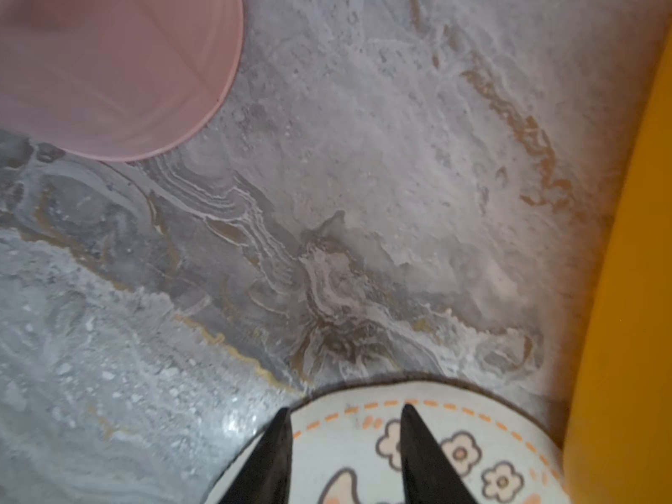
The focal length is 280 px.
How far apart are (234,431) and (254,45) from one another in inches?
5.31

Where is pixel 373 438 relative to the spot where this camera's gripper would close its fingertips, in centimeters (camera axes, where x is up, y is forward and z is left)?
(-1.8, 1.7, -1.1)

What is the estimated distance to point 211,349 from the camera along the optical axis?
0.357 ft

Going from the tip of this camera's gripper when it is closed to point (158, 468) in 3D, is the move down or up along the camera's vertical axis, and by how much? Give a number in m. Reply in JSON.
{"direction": "down", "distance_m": 0.027}

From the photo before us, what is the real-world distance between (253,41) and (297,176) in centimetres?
4.7

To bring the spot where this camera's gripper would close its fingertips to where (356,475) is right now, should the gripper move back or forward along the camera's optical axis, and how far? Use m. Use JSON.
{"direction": "forward", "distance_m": 0.018}

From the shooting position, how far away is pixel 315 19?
103mm

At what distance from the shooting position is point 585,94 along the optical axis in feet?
0.344

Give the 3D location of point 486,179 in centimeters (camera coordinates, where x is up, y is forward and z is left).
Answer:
(2.6, 10.7, -5.8)

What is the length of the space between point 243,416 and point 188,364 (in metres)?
0.028

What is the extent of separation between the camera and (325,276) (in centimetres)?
10.8

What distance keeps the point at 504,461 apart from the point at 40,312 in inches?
7.37

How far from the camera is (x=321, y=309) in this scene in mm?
109

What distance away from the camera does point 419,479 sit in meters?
0.069

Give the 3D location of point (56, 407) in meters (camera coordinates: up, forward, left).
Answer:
(-0.054, 0.109, 0.104)

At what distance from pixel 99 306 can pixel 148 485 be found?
0.222 feet

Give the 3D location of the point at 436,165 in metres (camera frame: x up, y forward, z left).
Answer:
(0.031, 0.107, -0.038)

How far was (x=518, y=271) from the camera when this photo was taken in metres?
0.109

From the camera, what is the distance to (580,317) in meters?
0.110

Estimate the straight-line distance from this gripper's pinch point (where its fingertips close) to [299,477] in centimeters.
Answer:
4.1

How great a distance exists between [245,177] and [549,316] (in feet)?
0.424

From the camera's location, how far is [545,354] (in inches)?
4.36
